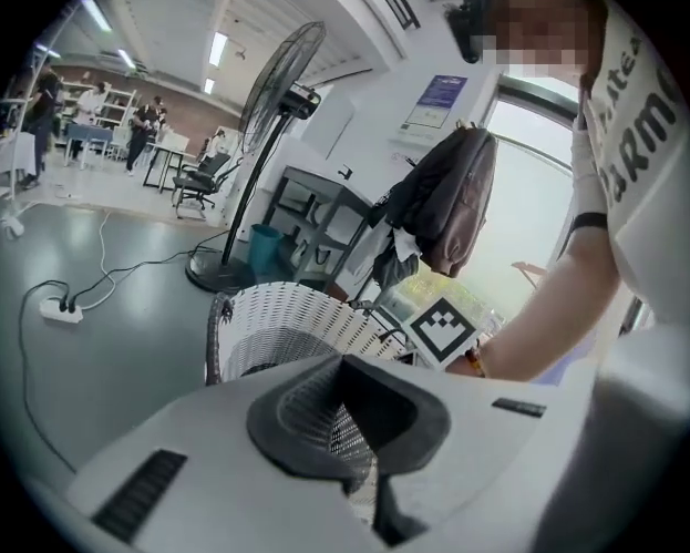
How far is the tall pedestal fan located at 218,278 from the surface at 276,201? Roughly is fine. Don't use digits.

seventy-six centimetres

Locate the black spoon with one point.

no black spoon in view

